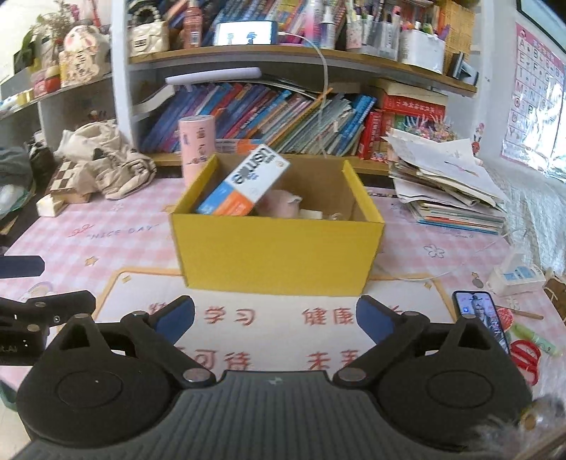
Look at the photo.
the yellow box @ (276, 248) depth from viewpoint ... 11.7 in
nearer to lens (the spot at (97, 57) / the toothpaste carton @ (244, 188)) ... the toothpaste carton @ (244, 188)
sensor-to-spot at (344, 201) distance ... 17.8 in
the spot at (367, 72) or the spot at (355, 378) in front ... the spot at (355, 378)
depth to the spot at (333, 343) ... 11.2 in
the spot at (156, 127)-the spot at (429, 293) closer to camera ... the spot at (429, 293)
